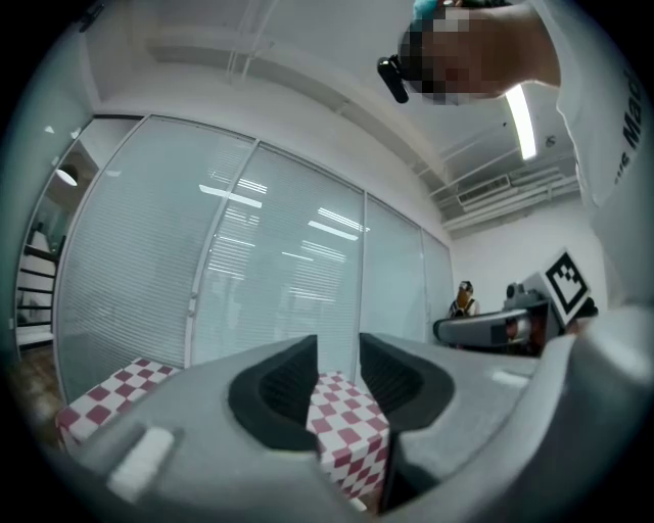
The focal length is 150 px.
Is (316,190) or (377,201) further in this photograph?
(377,201)

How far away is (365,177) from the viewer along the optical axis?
1783 millimetres

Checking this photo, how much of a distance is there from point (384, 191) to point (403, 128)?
4.062ft

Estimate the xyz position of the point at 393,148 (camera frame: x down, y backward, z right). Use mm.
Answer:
(-2009, -2274, 1157)

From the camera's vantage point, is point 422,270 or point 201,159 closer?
point 201,159

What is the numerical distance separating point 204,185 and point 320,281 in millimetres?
1140

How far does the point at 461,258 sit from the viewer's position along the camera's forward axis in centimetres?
277.4

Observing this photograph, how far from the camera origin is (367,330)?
1.33 meters

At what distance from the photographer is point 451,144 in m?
1.83

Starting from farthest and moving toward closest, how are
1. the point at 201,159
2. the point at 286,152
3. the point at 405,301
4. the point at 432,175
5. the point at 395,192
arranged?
the point at 432,175, the point at 395,192, the point at 405,301, the point at 286,152, the point at 201,159

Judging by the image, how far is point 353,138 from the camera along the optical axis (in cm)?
185.5

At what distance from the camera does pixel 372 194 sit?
1759 mm

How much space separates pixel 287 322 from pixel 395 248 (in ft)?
4.83

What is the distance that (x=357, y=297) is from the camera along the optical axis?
1.34 metres

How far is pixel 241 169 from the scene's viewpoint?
1037mm

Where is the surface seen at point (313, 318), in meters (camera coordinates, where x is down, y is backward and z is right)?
(0.424, -1.096, -0.117)

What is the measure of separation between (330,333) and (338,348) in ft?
0.52

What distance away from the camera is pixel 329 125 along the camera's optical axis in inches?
66.11

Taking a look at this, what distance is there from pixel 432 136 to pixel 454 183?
1155 millimetres

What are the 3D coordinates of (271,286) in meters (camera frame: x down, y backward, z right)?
(0.174, -0.999, -0.390)

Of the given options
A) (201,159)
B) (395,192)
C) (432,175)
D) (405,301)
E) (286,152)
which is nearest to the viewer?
(201,159)

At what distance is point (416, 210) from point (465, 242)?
170.3 cm

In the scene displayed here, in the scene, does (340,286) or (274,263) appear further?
(340,286)
